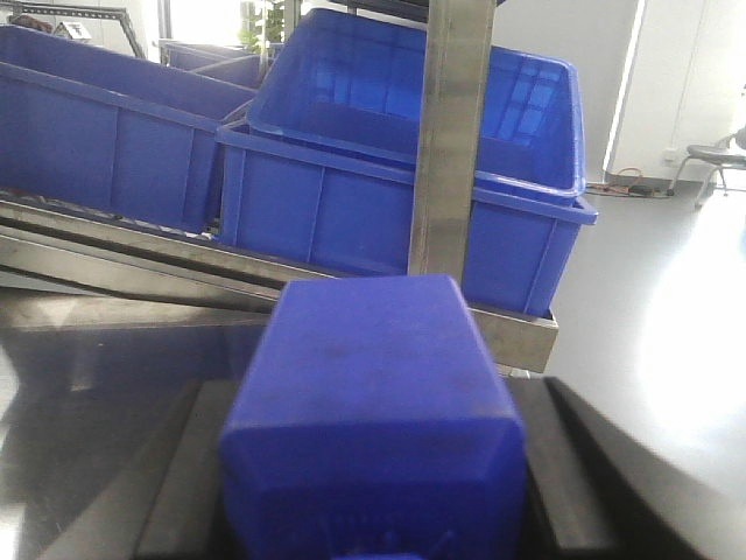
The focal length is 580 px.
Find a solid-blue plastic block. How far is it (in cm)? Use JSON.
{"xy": [373, 349], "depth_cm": 9.0}
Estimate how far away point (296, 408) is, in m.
0.076
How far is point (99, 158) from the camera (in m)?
0.761
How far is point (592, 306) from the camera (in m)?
2.322
